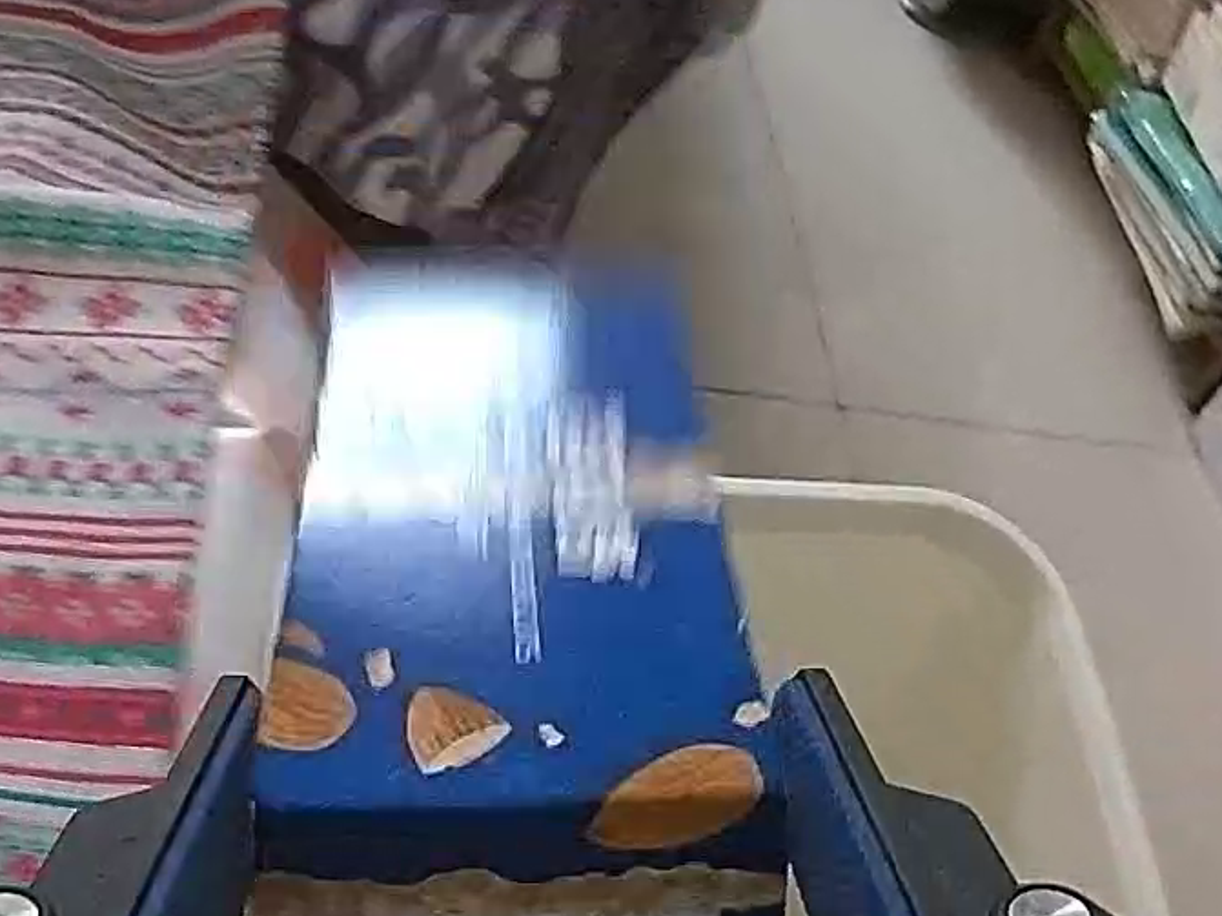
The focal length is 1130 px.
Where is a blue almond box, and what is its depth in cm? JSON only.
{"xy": [510, 778], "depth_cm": 10.5}
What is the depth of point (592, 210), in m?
0.80
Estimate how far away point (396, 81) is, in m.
0.43
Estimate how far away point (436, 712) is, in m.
0.11
